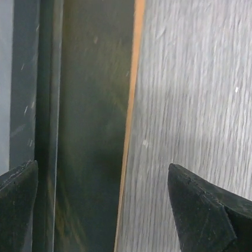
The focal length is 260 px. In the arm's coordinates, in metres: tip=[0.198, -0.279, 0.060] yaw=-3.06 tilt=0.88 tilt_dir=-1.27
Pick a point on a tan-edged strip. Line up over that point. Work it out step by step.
Tan-edged strip: pixel (92, 113)
Spot straight below the gripper: (117, 161)
Gap right in the image ≈ -0.018 m
Gap up in the image ≈ 0.036 m
Image right, in the arm's axes = (cos(yaw), sin(yaw)) = (cos(-3.06), sin(-3.06)) = (-0.997, -0.082)
Image up, in the arm's axes = (-sin(yaw), cos(yaw)) = (0.082, -0.997)
Move = gap right · image right + gap up · image up = -0.018 · (-0.997, -0.082) + 0.036 · (0.082, -0.997) = (0.021, -0.034) m
New position = tip + move = (0.198, -0.279) + (0.021, -0.034) = (0.219, -0.313) m
Distance to move = √(0.021² + (-0.034)²) = 0.040 m
Lined up already (within 0.02 m)? 0.040 ≥ 0.02, so no
